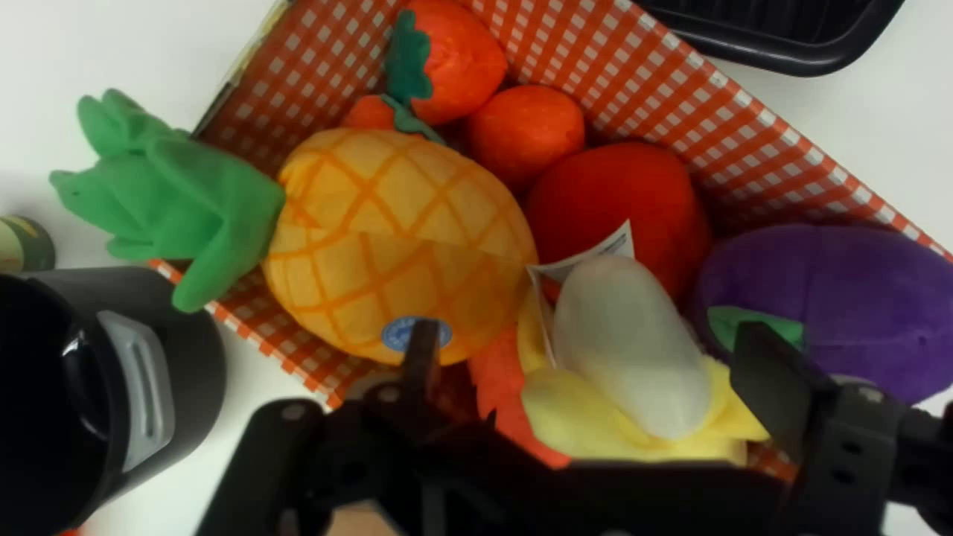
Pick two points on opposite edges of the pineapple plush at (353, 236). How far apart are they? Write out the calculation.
Real size: about 14.4 cm
Edges: (91, 168), (528, 282)
Apparent size = sqrt((528 - 91)^2 + (282 - 168)^2) = 452 px
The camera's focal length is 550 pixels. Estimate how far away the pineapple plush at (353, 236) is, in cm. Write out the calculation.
Distance = focal length * real size / apparent size = 550 * 14.4 / 452 = 17.5 cm
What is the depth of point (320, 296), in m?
0.178
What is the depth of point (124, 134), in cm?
17.4
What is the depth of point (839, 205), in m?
0.197
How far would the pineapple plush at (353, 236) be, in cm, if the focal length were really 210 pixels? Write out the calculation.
Distance = focal length * real size / apparent size = 210 * 14.4 / 452 = 6.7 cm
